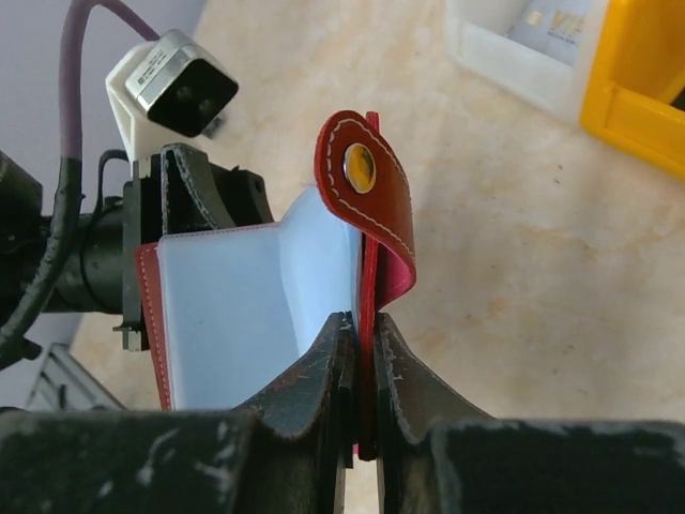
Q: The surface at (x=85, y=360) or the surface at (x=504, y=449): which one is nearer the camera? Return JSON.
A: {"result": "surface at (x=504, y=449)"}
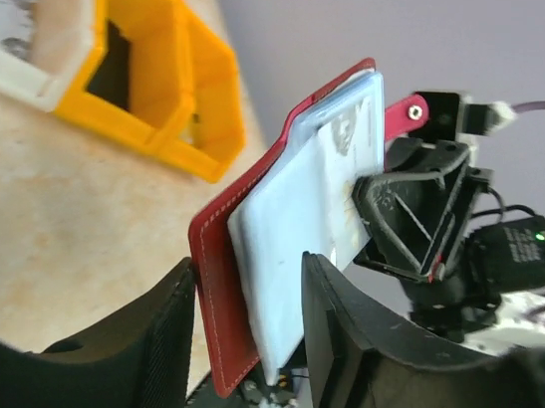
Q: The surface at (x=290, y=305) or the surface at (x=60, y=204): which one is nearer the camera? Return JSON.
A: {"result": "surface at (x=290, y=305)"}
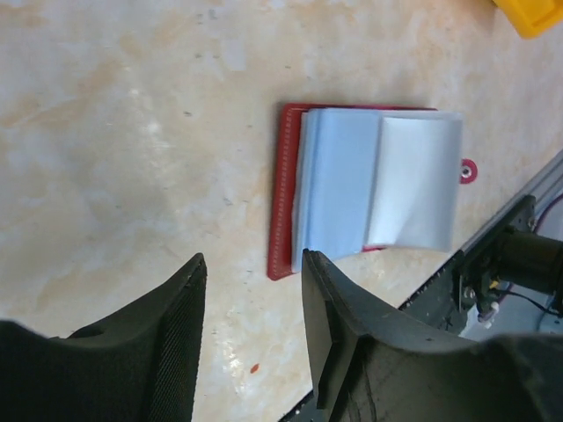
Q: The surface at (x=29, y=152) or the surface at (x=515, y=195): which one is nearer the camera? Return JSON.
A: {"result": "surface at (x=29, y=152)"}
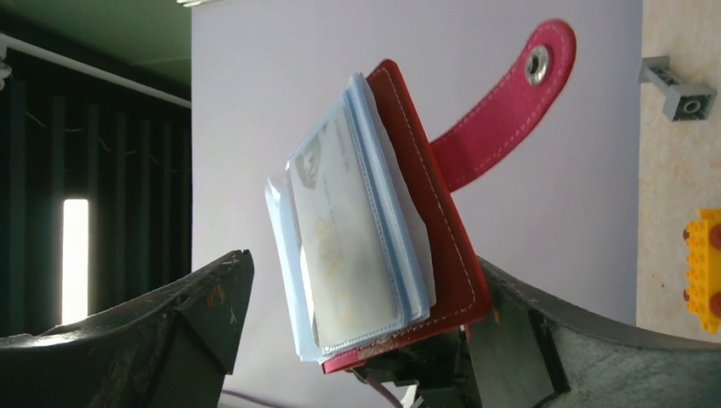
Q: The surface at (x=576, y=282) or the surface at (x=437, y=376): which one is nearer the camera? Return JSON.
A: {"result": "surface at (x=437, y=376)"}
